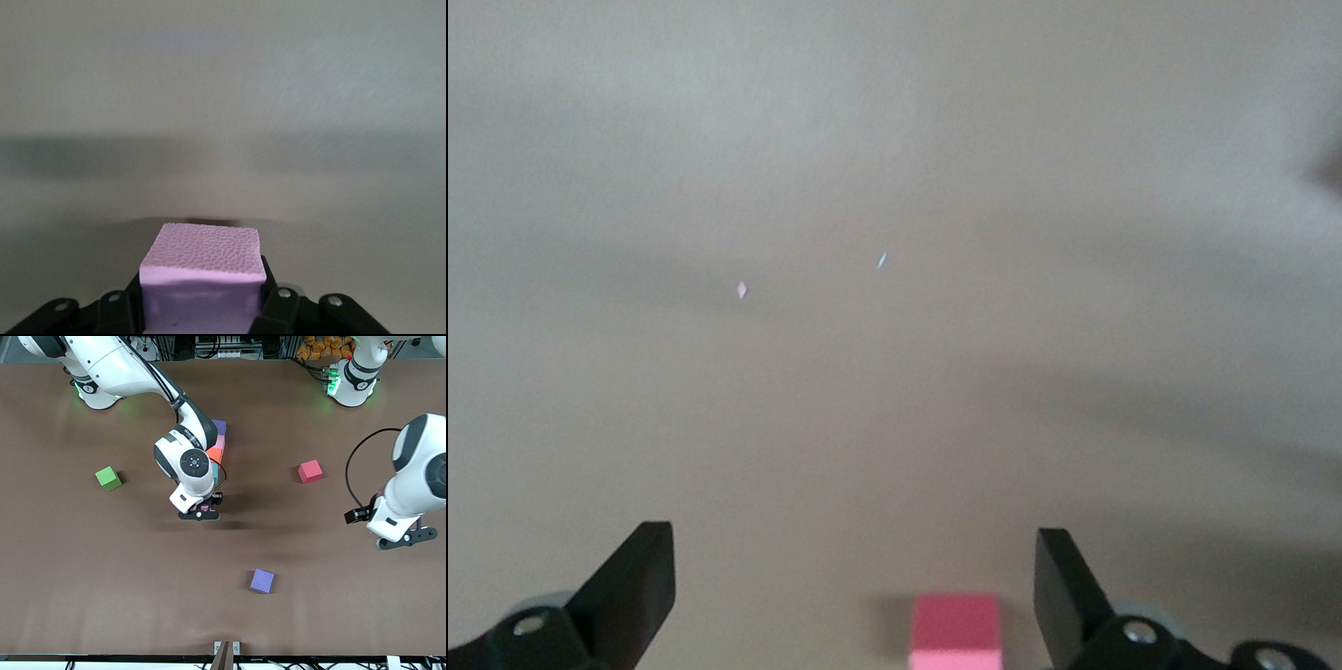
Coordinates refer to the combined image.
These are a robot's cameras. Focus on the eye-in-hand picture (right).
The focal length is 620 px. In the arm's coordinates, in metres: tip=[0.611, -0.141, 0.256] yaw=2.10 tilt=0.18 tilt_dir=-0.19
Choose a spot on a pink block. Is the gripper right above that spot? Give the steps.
Pink block: pixel (953, 648)
Where the gripper would land: (924, 332)
Offset right in the picture ≈ 0.022 m
Offset up in the picture ≈ -0.208 m
Picture right, in the arm's axes = (cos(yaw), sin(yaw)) = (cos(2.10), sin(2.10)) = (-0.505, 0.863)
Picture up, in the arm's axes = (-sin(yaw), cos(yaw)) = (-0.863, -0.505)
Move = offset right × picture right + offset up × picture up = 0.022 × (-0.505, 0.863) + (-0.208) × (-0.863, -0.505) = (0.168, 0.124) m
Target = tip + move = (0.611, -0.141) + (0.168, 0.124) = (0.779, -0.017) m
Distance to move = √(0.168² + 0.124²) = 0.209 m
Lined up (within 0.02 m)? 0.209 ≥ 0.02, so no
